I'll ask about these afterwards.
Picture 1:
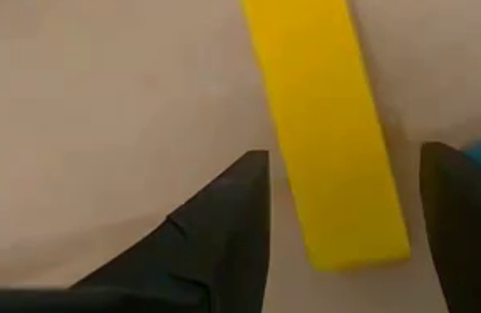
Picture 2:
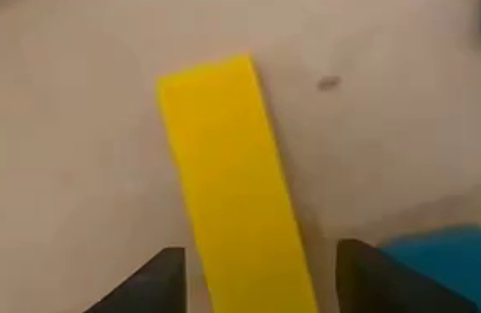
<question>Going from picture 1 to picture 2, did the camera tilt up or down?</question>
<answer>Up</answer>
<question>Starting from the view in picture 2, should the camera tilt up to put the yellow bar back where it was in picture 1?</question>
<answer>No</answer>
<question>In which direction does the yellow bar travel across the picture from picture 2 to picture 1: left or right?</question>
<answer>Right</answer>
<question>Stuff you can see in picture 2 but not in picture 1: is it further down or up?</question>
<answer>Up</answer>
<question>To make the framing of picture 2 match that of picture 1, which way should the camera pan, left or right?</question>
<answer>Left</answer>
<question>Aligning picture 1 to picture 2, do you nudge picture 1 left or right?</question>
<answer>Left</answer>
